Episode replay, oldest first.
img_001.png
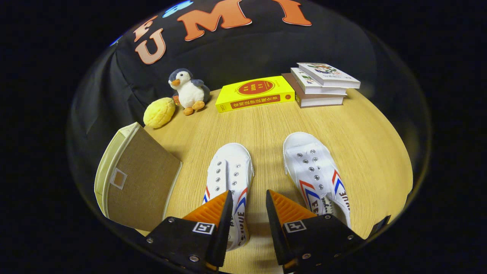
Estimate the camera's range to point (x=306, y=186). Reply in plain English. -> The distance from the camera to point (x=306, y=186) is 15.4 cm.
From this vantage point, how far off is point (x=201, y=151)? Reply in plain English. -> Point (x=201, y=151) lies at roughly 31.9 cm from the camera.
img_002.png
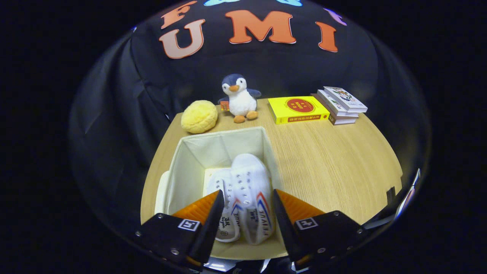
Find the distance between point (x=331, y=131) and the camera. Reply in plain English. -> The camera sees point (x=331, y=131) at a depth of 43.6 cm.
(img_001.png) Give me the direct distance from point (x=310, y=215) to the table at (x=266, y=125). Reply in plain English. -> The table at (x=266, y=125) lies at a distance from point (x=310, y=215) of about 27.7 cm.
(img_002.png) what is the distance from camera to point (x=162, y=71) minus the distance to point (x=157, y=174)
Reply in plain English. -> The camera's distance to point (x=162, y=71) is greater than its distance to point (x=157, y=174) by 15.3 cm.
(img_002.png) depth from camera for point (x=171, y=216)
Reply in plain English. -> From the look of it, point (x=171, y=216) is 6.8 cm from the camera.
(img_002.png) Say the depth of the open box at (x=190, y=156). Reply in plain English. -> The photo places the open box at (x=190, y=156) at a depth of 28.6 cm.
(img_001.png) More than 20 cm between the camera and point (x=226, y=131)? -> Yes
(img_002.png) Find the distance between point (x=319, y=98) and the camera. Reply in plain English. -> Seen from the camera, point (x=319, y=98) lies at a depth of 55.9 cm.
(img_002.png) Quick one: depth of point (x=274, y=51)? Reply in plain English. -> Point (x=274, y=51) has a depth from the camera of 48.1 cm.
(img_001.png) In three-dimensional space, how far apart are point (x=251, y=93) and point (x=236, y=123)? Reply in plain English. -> distance from point (x=251, y=93) to point (x=236, y=123) is roughly 13.7 cm
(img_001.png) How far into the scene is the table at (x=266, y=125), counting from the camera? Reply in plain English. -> From the look of it, the table at (x=266, y=125) is 32.7 cm from the camera.
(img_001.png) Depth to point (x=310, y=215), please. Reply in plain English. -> In camera coordinates, point (x=310, y=215) has a depth of 7.8 cm.
